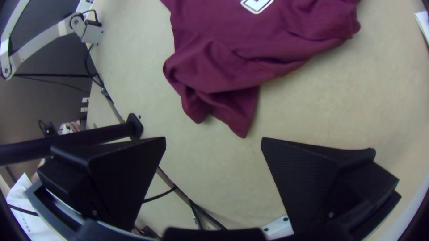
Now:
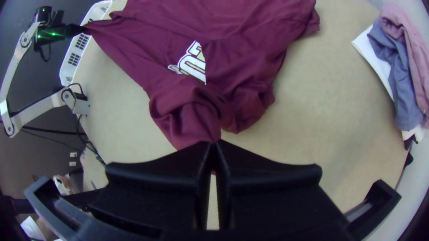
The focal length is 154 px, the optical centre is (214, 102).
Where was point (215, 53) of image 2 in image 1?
out of view
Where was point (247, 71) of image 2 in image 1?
out of view
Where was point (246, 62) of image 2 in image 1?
out of view
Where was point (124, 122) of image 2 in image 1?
[142, 40]
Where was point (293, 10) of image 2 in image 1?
out of view
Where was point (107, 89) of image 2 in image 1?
[127, 8]
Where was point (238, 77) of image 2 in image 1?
out of view
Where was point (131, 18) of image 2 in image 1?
out of view
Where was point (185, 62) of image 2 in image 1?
out of view
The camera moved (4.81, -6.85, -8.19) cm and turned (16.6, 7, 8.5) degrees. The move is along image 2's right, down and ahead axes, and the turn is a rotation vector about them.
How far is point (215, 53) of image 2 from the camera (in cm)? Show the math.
Same point in image 1: out of view, so can't triangulate
Depth by eye ≈ 26.6 cm
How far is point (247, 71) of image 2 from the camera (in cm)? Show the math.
Same point in image 1: out of view, so can't triangulate
Depth by eye ≈ 22.3 cm
